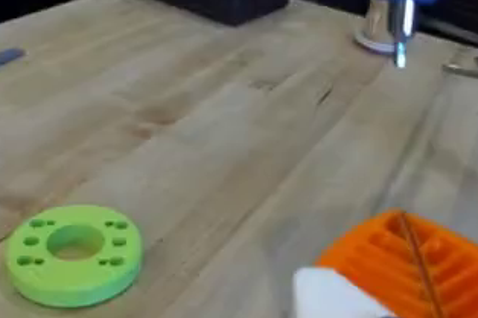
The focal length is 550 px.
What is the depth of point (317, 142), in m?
0.58
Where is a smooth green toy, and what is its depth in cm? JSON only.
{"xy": [75, 250], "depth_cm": 39.6}
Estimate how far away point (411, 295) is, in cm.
13.4
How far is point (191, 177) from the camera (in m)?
0.50
